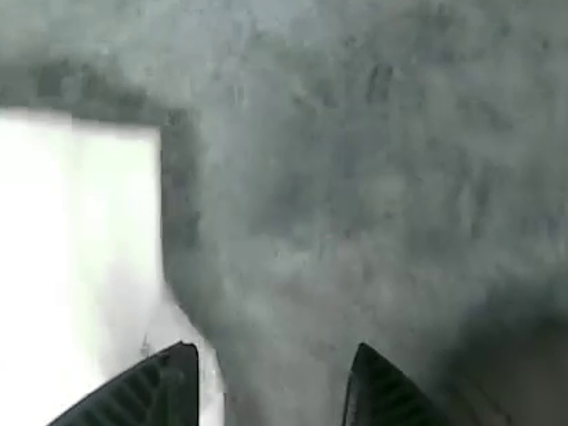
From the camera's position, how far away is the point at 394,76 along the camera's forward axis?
0.141 m

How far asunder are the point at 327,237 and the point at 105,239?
0.178 feet

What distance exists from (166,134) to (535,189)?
87mm

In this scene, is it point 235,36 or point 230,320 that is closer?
point 235,36

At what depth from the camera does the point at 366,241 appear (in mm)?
154

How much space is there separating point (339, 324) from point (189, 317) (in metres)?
0.039

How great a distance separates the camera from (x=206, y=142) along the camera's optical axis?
143 mm

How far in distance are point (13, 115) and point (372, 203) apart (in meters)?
0.085

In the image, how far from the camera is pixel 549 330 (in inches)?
6.16

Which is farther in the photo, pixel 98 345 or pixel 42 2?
pixel 98 345

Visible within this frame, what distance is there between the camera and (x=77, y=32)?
134 millimetres

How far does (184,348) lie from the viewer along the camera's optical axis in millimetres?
123

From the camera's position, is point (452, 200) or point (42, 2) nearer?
point (42, 2)

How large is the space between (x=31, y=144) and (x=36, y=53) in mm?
20

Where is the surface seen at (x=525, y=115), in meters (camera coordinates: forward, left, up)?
(0.146, -0.054, 0.022)

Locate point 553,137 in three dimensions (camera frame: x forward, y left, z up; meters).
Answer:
(0.148, -0.061, 0.017)

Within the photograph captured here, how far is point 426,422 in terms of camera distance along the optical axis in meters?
0.104

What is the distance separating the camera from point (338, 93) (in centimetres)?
14.1

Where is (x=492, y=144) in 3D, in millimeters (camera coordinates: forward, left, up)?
(148, -47, 15)

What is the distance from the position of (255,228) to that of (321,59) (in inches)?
1.63

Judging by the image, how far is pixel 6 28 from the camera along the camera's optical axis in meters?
0.132
